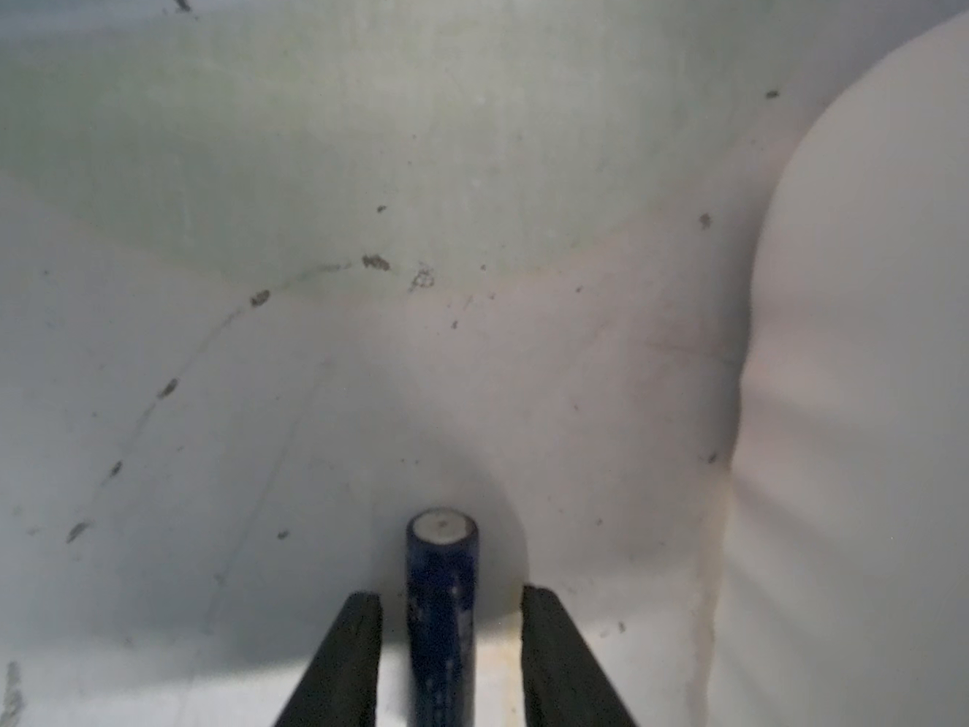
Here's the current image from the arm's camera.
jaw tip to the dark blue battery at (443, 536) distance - 1.6 cm.
